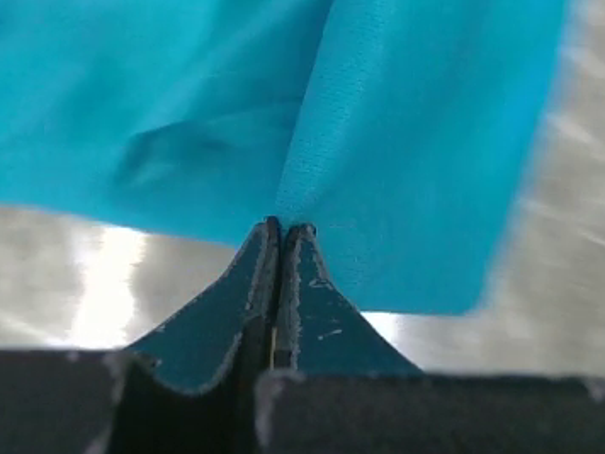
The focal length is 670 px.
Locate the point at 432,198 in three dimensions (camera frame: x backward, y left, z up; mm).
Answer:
(-255, -50, 11)

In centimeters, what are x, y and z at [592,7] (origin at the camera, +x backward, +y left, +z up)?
(-28.2, -12.8, 9.6)

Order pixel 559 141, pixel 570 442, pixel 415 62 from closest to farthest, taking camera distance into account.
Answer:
pixel 570 442
pixel 415 62
pixel 559 141

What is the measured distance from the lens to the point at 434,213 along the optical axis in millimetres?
258

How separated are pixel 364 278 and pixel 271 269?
13.1 cm

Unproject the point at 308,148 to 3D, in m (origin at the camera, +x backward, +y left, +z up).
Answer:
(-0.205, -0.002, 0.024)

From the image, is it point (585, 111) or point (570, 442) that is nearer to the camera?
point (570, 442)

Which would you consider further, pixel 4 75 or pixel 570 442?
pixel 4 75

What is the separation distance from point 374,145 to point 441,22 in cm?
5.5

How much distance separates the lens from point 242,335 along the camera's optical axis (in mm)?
87

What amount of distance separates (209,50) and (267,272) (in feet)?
0.543

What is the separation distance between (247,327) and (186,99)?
0.180 m

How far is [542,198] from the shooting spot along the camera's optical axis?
0.940ft

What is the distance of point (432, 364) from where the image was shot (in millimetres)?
287

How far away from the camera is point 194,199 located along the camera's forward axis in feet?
0.871

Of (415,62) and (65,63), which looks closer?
(415,62)

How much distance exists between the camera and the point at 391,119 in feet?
0.748

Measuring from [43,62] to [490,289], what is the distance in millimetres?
205

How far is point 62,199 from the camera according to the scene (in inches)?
10.33

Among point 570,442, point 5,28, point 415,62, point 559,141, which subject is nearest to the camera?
point 570,442

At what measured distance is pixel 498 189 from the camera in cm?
27.6

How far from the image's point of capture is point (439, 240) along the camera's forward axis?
0.863 feet

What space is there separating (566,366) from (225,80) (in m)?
0.191
